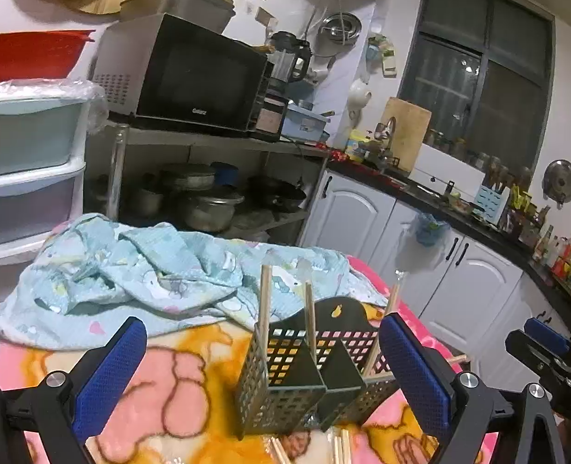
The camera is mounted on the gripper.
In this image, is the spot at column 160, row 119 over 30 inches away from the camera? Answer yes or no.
No
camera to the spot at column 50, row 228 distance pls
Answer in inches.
19.7
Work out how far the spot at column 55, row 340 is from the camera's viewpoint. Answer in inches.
10.0
